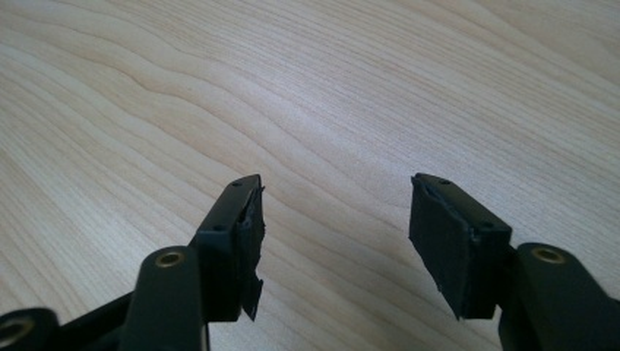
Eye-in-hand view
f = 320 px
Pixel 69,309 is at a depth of 131 millimetres.
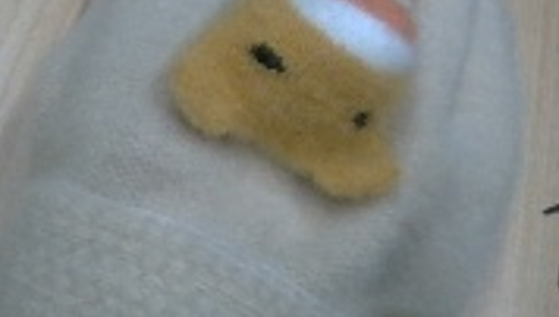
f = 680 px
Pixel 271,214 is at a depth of 110 millimetres.
